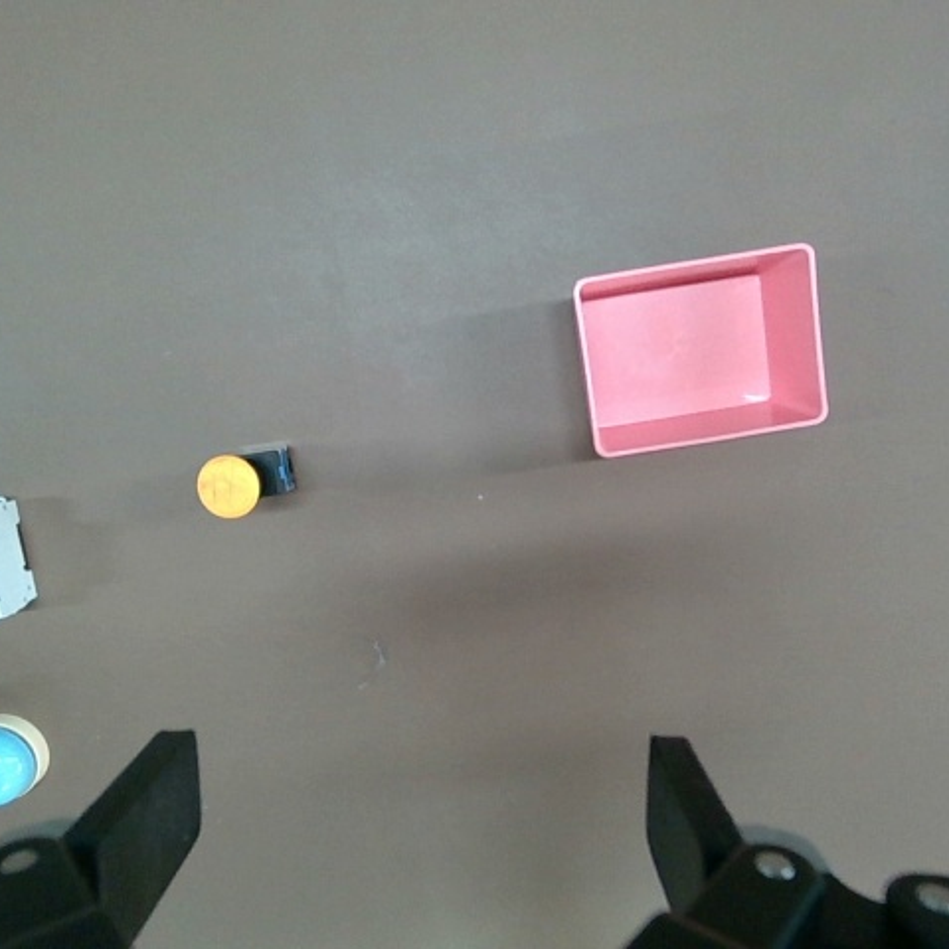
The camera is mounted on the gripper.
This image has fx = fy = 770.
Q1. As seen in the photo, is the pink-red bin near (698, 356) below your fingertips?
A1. No

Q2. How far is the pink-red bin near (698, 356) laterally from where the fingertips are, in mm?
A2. Right: 164 mm

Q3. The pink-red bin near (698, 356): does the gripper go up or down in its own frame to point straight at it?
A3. Up

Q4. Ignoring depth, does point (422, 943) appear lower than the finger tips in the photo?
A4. Yes

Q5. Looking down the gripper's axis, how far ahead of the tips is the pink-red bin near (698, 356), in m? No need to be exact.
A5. 0.37 m

